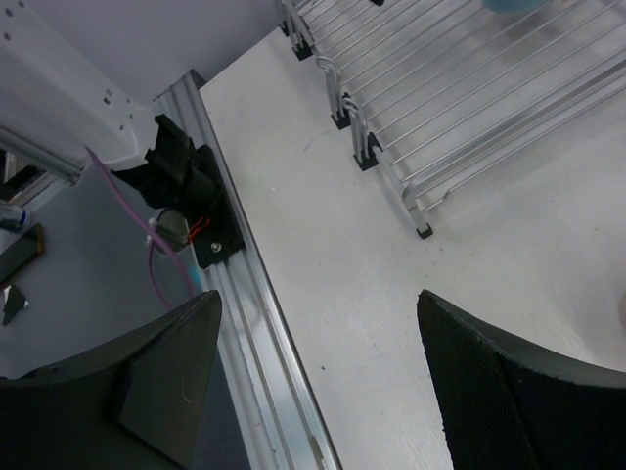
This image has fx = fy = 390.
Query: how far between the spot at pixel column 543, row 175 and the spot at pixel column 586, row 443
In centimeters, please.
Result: I get 36.8 cm.
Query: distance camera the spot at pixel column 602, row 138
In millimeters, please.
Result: 358 mm from the camera.
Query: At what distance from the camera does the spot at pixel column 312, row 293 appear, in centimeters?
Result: It's 43.4 cm away.
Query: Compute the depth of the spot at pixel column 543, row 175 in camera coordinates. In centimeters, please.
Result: 36.9 cm or so.
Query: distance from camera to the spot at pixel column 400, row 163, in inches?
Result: It's 17.4 in away.
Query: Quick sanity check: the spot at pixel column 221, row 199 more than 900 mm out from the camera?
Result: no
